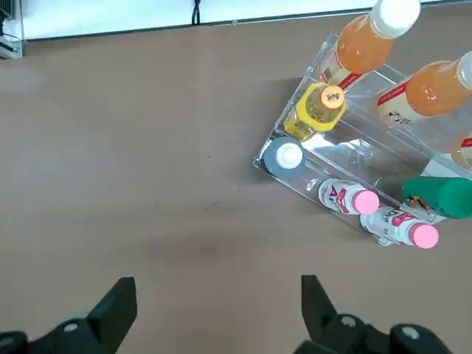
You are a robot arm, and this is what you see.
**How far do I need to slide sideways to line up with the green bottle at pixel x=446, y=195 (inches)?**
About 12.9in right.

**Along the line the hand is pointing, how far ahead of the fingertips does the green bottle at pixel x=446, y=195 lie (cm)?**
Roughly 27.9cm ahead of the tips.

